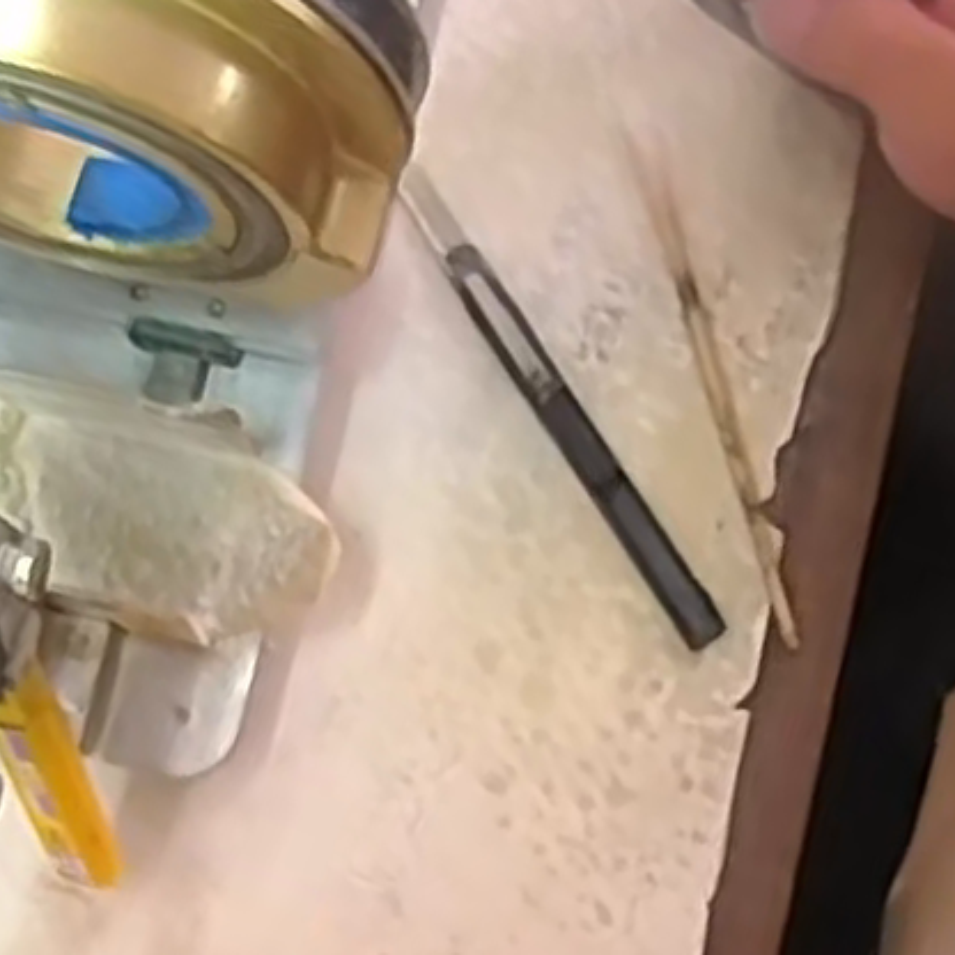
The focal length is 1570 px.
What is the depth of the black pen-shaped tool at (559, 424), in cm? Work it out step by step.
Edges: (402, 176), (712, 642)
Actual span across the view ≈ 15.3 cm
Span in the image = √((712 - 402)² + (642 - 176)²) = 560 px
Distance from the camera = focal length · actual span / span in the image = 1570 · 15.3 / 560 = 42.9 cm
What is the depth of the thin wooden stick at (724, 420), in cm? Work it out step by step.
Edges: (637, 134), (796, 648)
Actual span across the view ≈ 14.8 cm
Span in the image = √((796 - 637)² + (648 - 134)²) = 538 px
Distance from the camera = focal length · actual span / span in the image = 1570 · 14.8 / 538 = 43.2 cm
